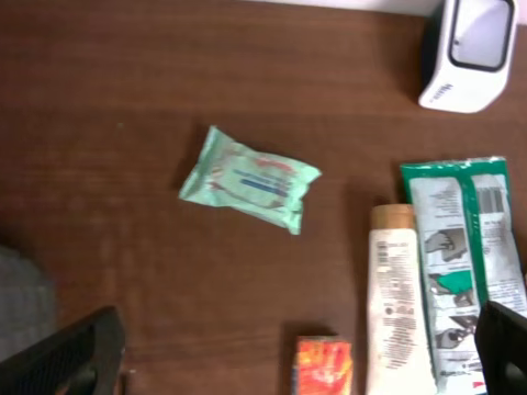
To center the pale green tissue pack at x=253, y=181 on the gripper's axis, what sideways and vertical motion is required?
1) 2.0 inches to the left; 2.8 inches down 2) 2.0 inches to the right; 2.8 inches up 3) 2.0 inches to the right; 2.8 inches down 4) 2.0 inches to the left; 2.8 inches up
1
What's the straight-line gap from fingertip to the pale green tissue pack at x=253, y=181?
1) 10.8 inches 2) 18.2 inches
1
